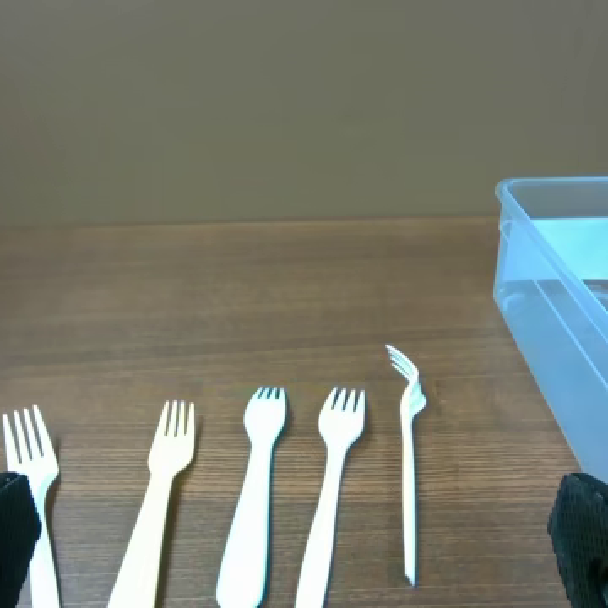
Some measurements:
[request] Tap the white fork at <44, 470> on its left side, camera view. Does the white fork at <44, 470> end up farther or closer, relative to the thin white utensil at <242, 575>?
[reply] closer
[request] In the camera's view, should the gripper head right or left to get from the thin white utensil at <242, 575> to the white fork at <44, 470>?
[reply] left
